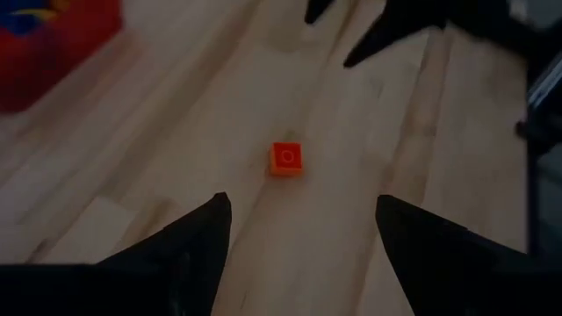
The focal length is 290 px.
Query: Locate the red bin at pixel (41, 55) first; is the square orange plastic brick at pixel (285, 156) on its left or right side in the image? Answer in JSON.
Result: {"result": "right"}
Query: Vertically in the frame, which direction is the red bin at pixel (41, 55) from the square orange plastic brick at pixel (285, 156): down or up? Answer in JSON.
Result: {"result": "up"}
